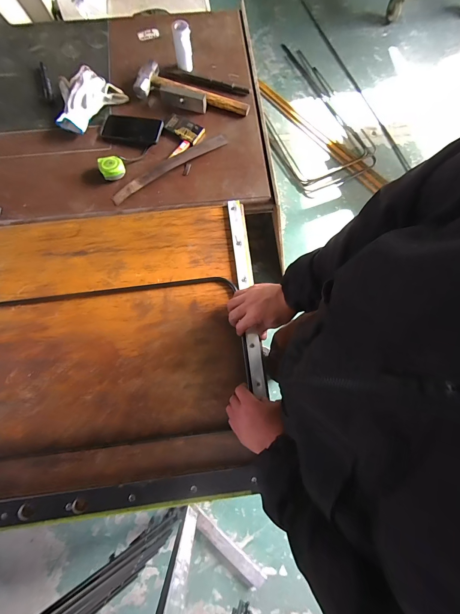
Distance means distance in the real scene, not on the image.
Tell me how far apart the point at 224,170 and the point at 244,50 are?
0.423 meters

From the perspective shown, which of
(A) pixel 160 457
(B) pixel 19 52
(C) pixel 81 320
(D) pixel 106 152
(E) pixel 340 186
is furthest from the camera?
(E) pixel 340 186

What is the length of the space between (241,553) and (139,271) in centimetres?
122.3

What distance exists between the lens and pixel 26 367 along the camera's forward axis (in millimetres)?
610

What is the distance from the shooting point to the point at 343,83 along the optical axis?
1.753 meters

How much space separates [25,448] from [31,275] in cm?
37.3

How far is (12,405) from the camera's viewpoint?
0.593 meters

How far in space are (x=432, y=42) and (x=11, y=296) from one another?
2906 mm

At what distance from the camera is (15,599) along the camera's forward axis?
1.181 metres

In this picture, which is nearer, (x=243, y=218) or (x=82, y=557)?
(x=243, y=218)

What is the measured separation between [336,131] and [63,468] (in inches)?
78.63

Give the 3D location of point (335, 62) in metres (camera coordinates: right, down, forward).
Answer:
(0.667, -1.545, 1.783)

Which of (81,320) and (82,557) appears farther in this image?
(82,557)

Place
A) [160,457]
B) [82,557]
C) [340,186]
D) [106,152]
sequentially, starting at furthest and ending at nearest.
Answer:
[340,186] → [82,557] → [106,152] → [160,457]

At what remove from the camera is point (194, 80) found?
786 millimetres

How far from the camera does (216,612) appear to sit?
3.716ft

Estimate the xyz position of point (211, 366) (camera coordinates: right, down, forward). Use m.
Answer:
(-0.040, 0.130, 0.615)

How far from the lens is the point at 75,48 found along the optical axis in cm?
82.8

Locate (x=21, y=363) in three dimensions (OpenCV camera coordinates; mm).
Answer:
(-451, 123, 611)

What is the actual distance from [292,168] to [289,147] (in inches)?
6.24

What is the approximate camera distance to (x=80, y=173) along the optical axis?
28.38 inches

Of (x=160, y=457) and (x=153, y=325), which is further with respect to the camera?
(x=153, y=325)

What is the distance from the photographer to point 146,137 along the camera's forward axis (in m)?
0.735
